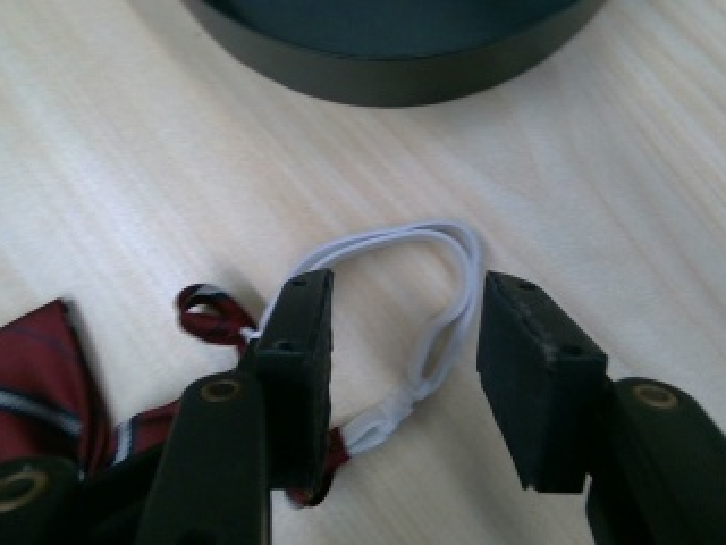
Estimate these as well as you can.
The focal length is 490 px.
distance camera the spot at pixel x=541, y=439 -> Approximately 7.2 centimeters.
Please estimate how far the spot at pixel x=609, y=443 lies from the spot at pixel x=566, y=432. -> About 0.6 centimeters, straight-line.
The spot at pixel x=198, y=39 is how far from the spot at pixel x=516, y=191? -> About 10.3 centimeters apart.
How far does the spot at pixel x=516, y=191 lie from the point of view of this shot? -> I'd estimate 13.9 centimeters.
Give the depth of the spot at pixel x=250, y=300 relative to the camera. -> Somewhere near 14.0 centimeters.
